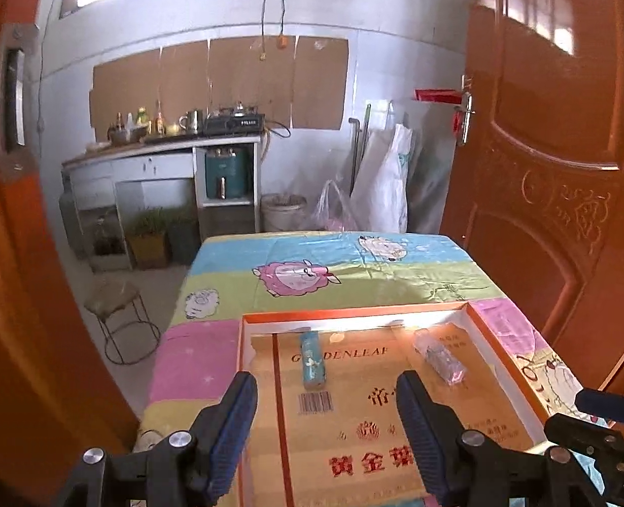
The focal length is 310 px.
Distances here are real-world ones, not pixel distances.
| point x=186, y=81 / point x=258, y=258 distance | 181.3 centimeters |
| lens-to-point x=336, y=180 distance | 210.5 centimeters |
| closer to viewer point x=186, y=81 vs point x=258, y=258 | point x=258, y=258 |
| point x=476, y=72 camera range | 80.4 centimeters |
| point x=182, y=363 vs point x=107, y=228 closest | point x=182, y=363 |
